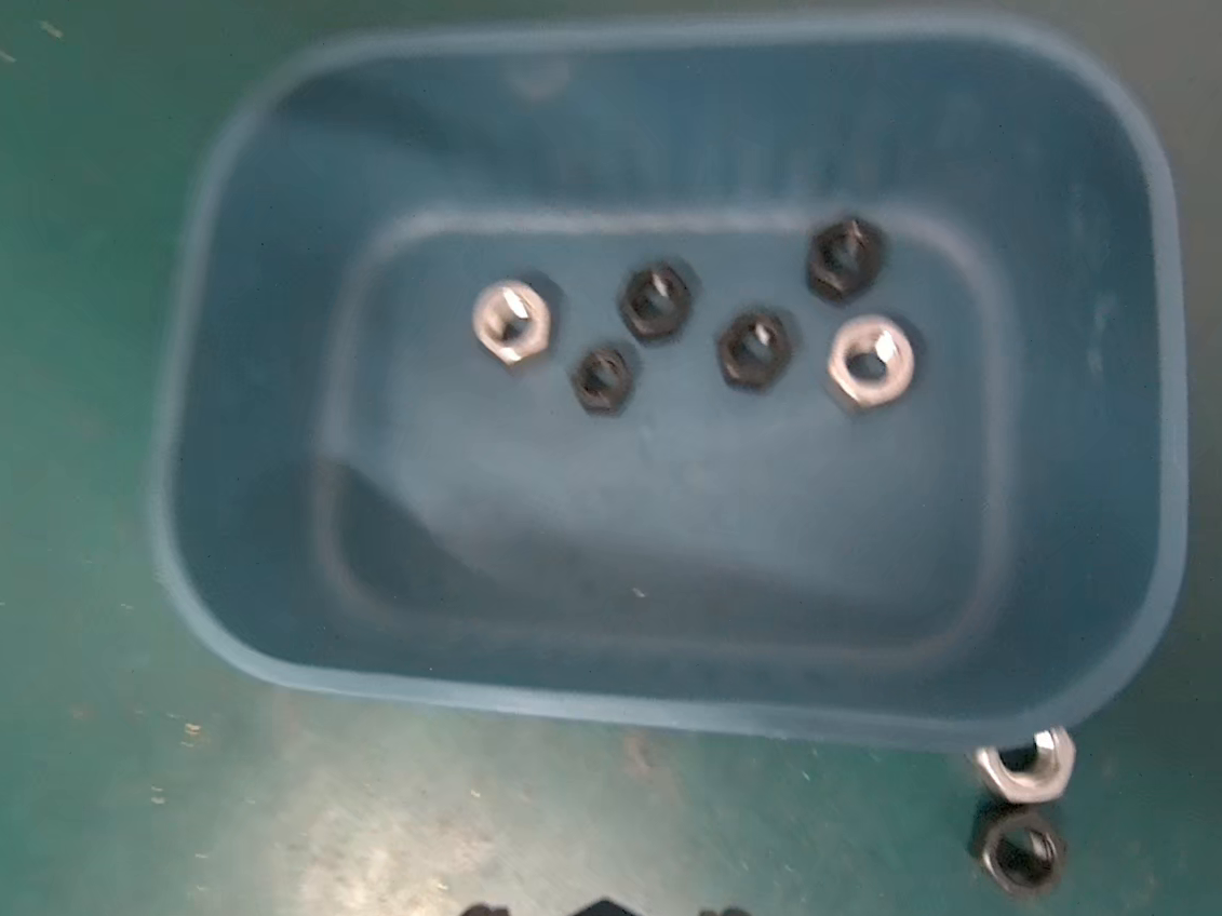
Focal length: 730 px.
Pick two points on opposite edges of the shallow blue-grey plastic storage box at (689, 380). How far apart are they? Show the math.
Actual size ≈ 24.7 cm
Edges: (163, 380), (1184, 380)
Size in the image = 1184 − 163 = 1021 px
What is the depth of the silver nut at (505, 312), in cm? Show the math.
Actual size ≈ 2.7 cm
Edges: (487, 286), (536, 355)
Size in the image = √((536 − 487)² + (355 − 286)²) = 85 px
Depth = focal length × actual size ÷ size in the image = 730 × 2.7 ÷ 85 = 23.2 cm
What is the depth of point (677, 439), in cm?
23.1
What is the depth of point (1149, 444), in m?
0.165
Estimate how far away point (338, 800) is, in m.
0.241
